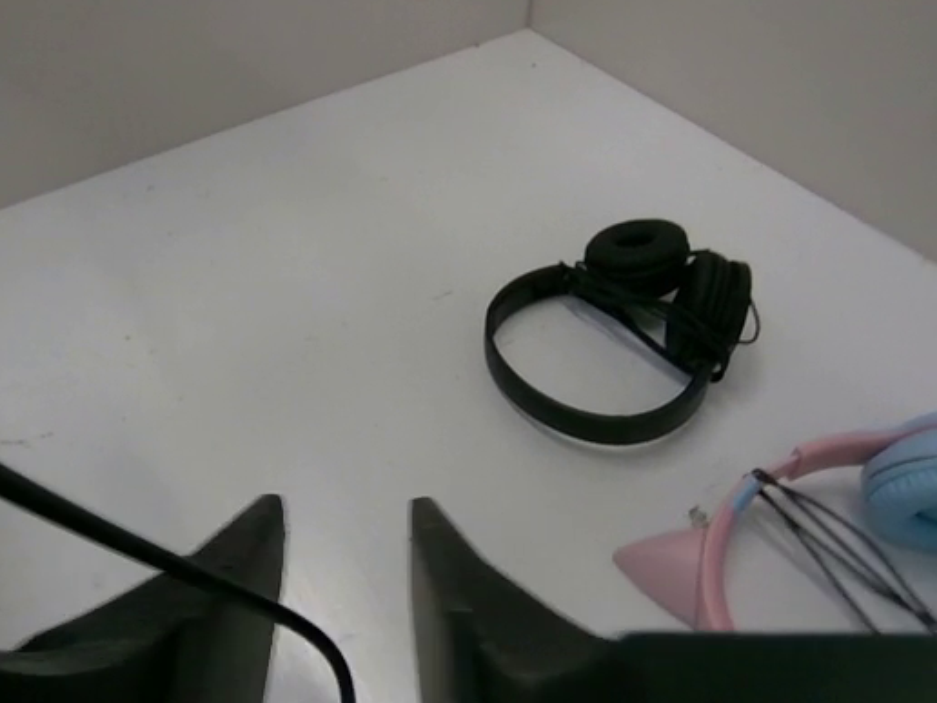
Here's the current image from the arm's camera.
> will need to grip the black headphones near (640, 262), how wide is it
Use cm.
16.3 centimetres
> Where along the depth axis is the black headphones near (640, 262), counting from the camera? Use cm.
46.0 centimetres
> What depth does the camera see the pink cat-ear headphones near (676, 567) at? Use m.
0.364 metres
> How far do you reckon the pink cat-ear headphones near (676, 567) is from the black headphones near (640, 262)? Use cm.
20.3 centimetres
